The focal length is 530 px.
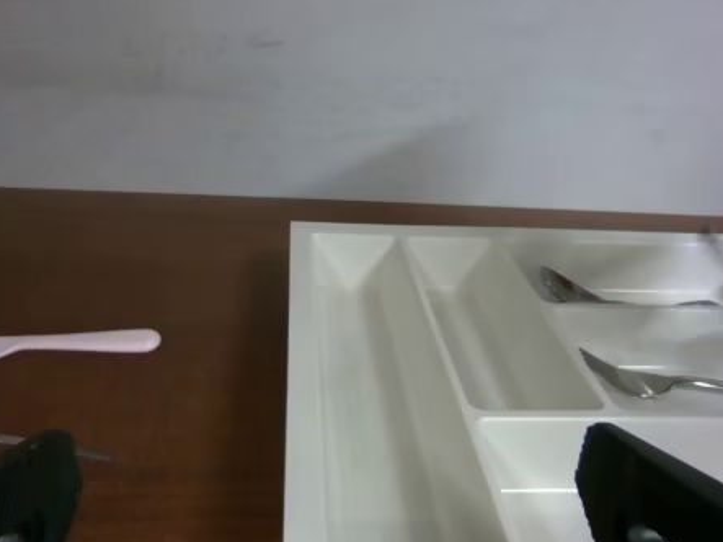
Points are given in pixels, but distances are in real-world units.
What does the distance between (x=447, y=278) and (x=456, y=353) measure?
8.6 cm

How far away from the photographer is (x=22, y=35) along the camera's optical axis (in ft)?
1.64

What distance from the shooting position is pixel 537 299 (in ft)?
1.22

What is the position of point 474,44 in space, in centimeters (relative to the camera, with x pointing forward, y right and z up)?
(55.3, 11.6, 23.5)

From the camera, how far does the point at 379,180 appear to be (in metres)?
0.62

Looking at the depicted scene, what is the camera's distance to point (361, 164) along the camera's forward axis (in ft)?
1.98

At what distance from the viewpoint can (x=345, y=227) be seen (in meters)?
0.45

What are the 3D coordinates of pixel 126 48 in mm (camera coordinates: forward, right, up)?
(518, -238, 225)

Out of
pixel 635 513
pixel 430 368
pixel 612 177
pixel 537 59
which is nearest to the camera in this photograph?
pixel 635 513

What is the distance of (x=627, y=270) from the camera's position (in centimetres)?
48.2

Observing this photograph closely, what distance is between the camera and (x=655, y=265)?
1.582 ft

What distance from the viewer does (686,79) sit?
59.4cm

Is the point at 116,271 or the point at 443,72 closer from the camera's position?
the point at 116,271

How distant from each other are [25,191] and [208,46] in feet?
0.86

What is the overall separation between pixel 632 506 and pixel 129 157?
1.945 ft

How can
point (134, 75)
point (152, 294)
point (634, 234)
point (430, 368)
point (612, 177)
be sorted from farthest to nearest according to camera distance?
point (612, 177), point (134, 75), point (634, 234), point (152, 294), point (430, 368)

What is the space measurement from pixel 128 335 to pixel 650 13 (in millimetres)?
590

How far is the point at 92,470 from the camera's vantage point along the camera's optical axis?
0.912 ft

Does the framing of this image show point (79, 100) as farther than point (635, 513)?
Yes

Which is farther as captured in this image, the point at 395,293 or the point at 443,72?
the point at 443,72

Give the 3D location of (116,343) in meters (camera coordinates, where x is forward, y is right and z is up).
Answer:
(0.363, -0.172, -0.051)

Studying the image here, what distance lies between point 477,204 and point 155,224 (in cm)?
36.7

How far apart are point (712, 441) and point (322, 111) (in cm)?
44.6
